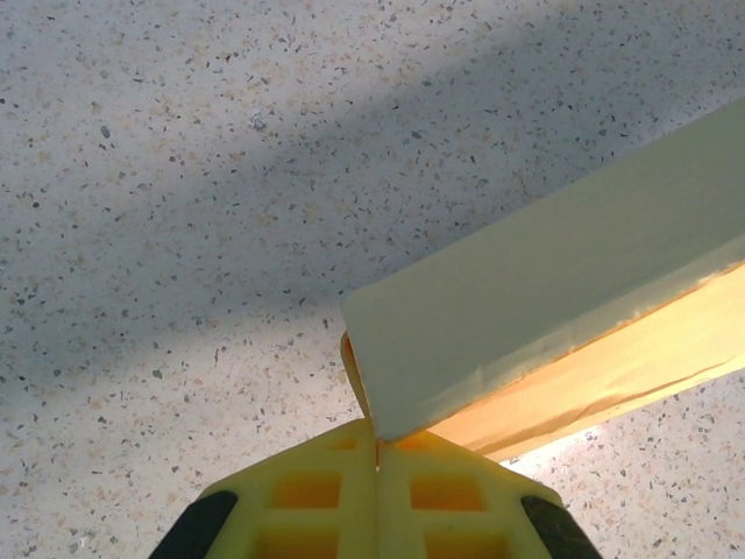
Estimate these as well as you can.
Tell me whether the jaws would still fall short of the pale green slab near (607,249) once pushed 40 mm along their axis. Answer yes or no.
no
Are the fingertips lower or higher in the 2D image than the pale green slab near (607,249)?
lower
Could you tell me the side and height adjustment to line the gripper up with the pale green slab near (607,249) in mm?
48 mm to the right / 35 mm up
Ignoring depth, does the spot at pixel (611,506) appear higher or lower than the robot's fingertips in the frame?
lower
